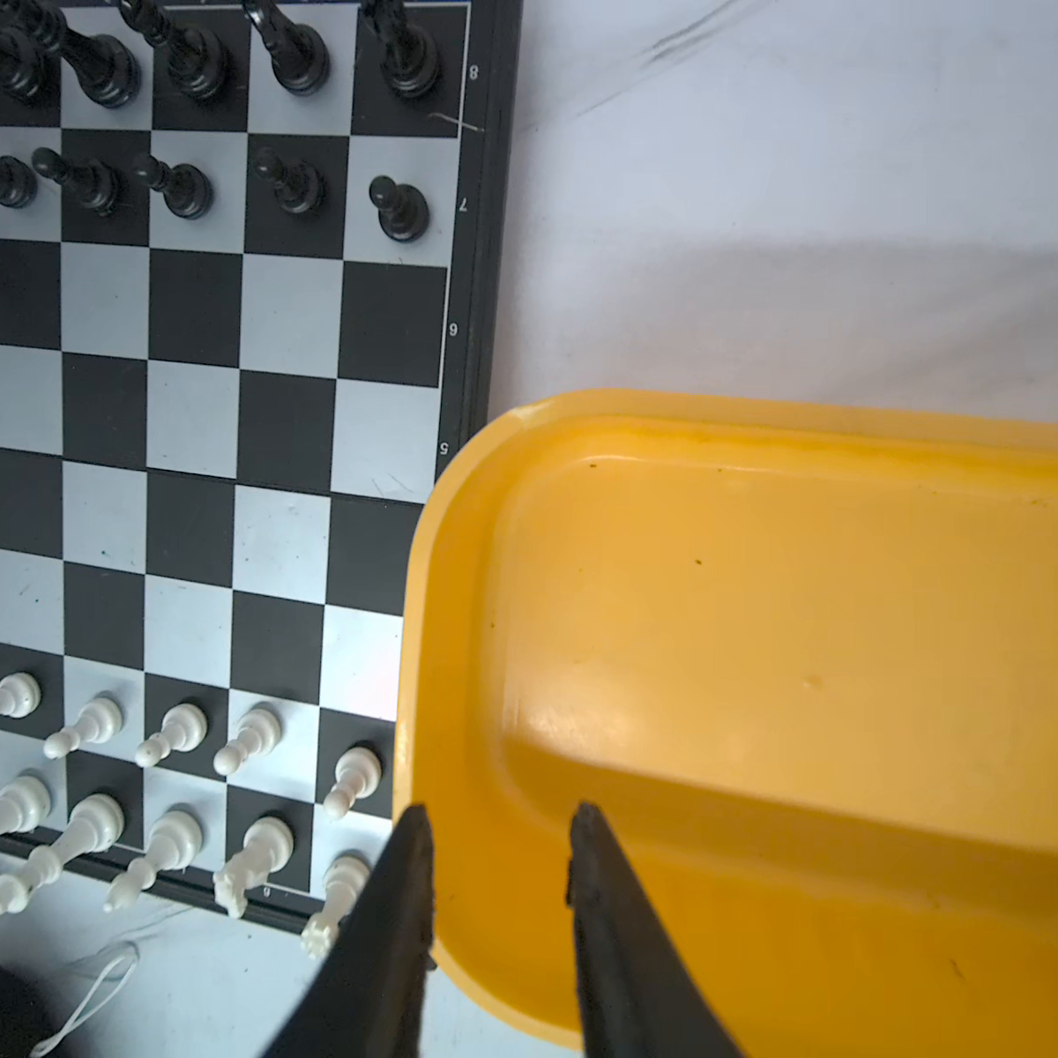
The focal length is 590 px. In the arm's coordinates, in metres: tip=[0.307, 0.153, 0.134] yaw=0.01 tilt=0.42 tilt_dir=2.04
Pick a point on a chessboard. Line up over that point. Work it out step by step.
Chessboard: pixel (102, 438)
Where the gripper would land: (553, 620)
Error right in the image ≈ -0.162 m
Error up in the image ≈ 0.061 m
Image right, in the arm's axes = (cos(yaw), sin(yaw)) = (cos(0.01), sin(0.01)) = (1.000, 0.010)
Image up, in the arm's axes = (-sin(yaw), cos(yaw)) = (-0.010, 1.000)
Move = error right * image right + error up * image up = -0.162 * (1.000, 0.010) + 0.061 * (-0.010, 1.000) = (-0.163, 0.059) m
Goal = tip + move = (0.307, 0.153) + (-0.163, 0.059) = (0.144, 0.212) m
Length of the move = sqrt((-0.163)^2 + 0.059^2) = 0.173 m
Lined up before moving (within 0.02 m)? 0.173 >= 0.02, so no
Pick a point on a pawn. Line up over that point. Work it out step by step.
Pawn: pixel (179, 182)
Where the gripper would land: (553, 620)
Error right in the image ≈ -0.116 m
Error up in the image ≈ 0.136 m
Image right, in the arm's axes = (cos(yaw), sin(yaw)) = (cos(0.01), sin(0.01)) = (1.000, 0.010)
Image up, in the arm's axes = (-sin(yaw), cos(yaw)) = (-0.010, 1.000)
Move = error right * image right + error up * image up = -0.116 * (1.000, 0.010) + 0.136 * (-0.010, 1.000) = (-0.117, 0.135) m
Goal = tip + move = (0.307, 0.153) + (-0.117, 0.135) = (0.190, 0.288) m
Length of the move = sqrt((-0.117)^2 + 0.135^2) = 0.179 m
Lined up before moving (within 0.02 m)? 0.179 >= 0.02, so no
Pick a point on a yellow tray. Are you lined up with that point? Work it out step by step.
Yellow tray: pixel (937, 681)
Where the gripper would land: (553, 620)
Error right in the image ≈ 0.123 m
Error up in the image ≈ -0.013 m
Image right, in the arm's axes = (cos(yaw), sin(yaw)) = (cos(0.01), sin(0.01)) = (1.000, 0.010)
Image up, in the arm's axes = (-sin(yaw), cos(yaw)) = (-0.010, 1.000)
Move = error right * image right + error up * image up = 0.123 * (1.000, 0.010) + (-0.013) * (-0.010, 1.000) = (0.123, -0.012) m
Goal = tip + move = (0.307, 0.153) + (0.123, -0.012) = (0.430, 0.141) m
Length of the move = sqrt(0.123^2 + (-0.012)^2) = 0.124 m
Lined up (within 0.02 m)? 0.124 >= 0.02, so no
